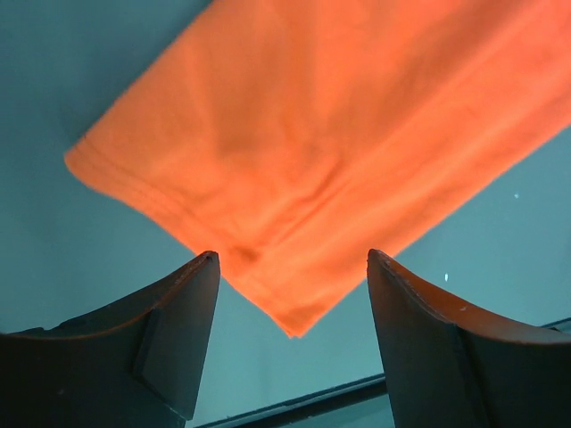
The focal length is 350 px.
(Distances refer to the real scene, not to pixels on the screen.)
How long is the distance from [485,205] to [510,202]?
26mm

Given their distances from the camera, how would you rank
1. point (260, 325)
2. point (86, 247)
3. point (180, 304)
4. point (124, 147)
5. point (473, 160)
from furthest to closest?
1. point (260, 325)
2. point (473, 160)
3. point (86, 247)
4. point (124, 147)
5. point (180, 304)

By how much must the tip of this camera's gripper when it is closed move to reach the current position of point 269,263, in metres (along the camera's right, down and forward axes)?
(-0.015, 0.015, 0.095)

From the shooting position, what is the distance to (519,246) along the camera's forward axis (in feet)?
1.048

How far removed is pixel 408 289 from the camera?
99 mm

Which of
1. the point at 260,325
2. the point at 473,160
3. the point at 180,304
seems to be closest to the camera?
the point at 180,304

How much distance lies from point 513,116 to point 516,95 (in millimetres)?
14

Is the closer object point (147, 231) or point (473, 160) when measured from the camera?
point (147, 231)

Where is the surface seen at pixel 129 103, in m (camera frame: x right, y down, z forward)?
(-0.078, -0.054, 0.169)

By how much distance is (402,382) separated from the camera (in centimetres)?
10.2

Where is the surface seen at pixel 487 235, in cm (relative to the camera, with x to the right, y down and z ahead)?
(17.1, 1.8, 29.9)

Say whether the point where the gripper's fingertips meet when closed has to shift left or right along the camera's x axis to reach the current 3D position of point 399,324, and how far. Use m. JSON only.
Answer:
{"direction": "right", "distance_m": 0.032}

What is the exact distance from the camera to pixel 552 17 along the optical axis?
8.17 inches

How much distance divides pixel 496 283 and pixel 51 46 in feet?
1.271

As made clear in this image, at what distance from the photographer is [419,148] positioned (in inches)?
9.01

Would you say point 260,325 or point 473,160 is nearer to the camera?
point 473,160

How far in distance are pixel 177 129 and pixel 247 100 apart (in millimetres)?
40

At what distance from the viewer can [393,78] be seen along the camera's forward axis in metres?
0.199

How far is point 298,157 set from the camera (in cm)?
21.0

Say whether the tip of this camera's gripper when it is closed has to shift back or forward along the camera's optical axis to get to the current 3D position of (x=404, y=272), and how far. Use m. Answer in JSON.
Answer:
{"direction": "back", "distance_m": 0.034}

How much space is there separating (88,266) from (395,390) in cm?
18.5

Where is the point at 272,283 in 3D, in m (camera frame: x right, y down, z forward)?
(-0.013, 0.050, 0.254)

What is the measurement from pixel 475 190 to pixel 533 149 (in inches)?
2.00

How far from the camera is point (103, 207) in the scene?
192 millimetres

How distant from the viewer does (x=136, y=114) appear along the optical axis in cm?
17.2

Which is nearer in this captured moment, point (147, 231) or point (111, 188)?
point (111, 188)

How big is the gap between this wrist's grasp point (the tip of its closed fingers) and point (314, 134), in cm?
8.8
